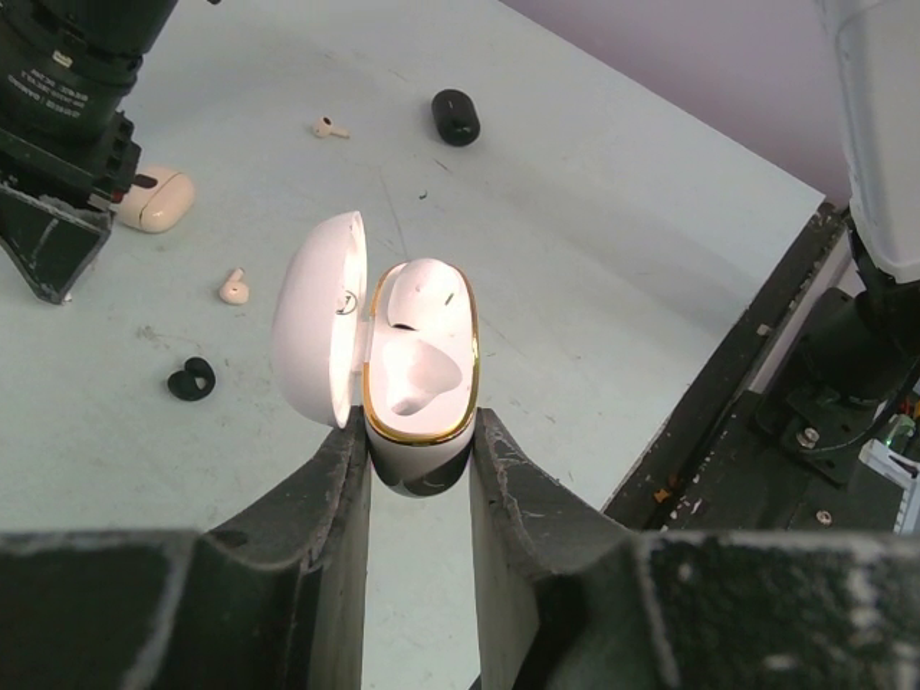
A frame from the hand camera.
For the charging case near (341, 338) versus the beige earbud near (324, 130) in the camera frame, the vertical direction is down.
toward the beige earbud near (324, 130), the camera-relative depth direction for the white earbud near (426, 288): farther
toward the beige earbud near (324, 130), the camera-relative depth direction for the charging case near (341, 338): farther
